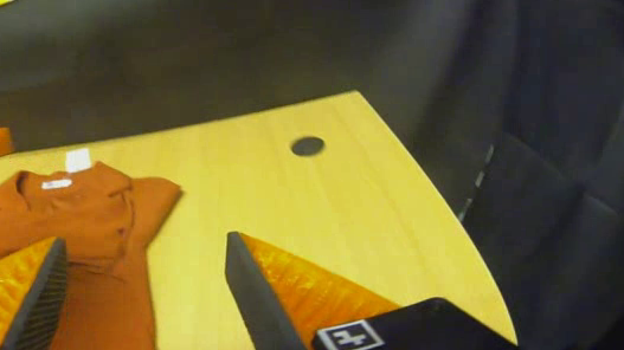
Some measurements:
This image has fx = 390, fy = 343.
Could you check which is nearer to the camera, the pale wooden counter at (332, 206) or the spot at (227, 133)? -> The pale wooden counter at (332, 206) sits closer.
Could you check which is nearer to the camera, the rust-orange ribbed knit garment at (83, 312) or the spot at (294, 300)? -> The spot at (294, 300) sits closer.
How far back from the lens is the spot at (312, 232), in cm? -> Depth: 46.9 cm.
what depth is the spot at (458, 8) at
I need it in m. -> 0.675 m or so.
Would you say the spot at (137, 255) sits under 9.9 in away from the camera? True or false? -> false
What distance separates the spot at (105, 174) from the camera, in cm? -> I'd say 53.9 cm.
